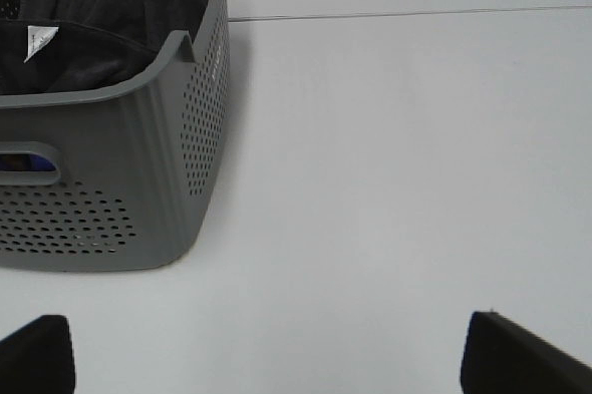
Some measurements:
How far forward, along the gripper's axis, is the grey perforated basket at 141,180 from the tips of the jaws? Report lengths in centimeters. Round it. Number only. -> 22
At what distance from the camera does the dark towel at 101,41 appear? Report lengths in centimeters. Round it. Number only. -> 44
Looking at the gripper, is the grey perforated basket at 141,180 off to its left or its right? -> left
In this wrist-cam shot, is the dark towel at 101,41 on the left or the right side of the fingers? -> left
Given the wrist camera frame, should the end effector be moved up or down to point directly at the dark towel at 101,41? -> up
